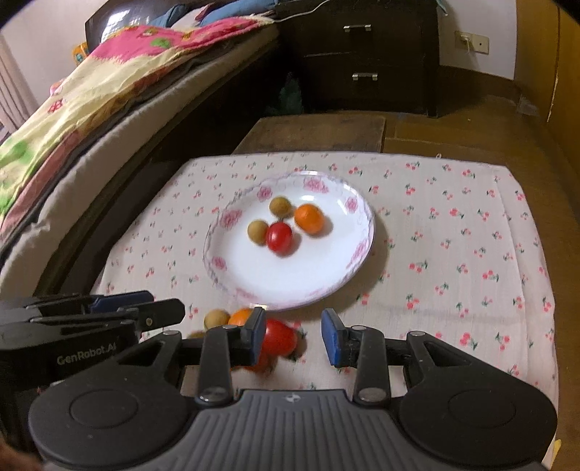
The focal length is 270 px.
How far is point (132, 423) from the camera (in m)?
0.040
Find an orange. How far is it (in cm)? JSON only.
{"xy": [309, 218], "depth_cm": 29.2}
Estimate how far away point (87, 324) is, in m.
0.104
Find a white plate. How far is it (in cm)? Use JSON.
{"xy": [319, 263], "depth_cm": 28.5}
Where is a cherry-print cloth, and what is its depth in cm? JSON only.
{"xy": [454, 267], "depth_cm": 24.6}
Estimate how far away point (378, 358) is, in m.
0.075
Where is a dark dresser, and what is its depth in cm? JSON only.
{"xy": [359, 54], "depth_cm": 76.6}
